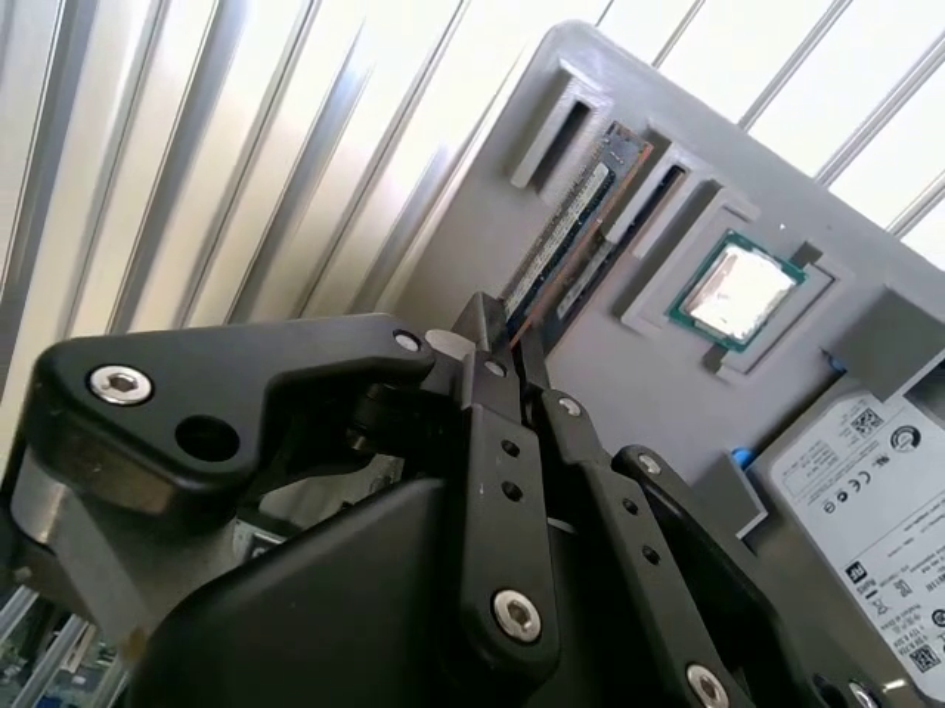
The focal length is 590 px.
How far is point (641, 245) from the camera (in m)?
0.189
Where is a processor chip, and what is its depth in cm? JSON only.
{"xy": [740, 286], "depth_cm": 20.9}
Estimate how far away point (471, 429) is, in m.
0.093
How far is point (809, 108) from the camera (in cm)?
19.7
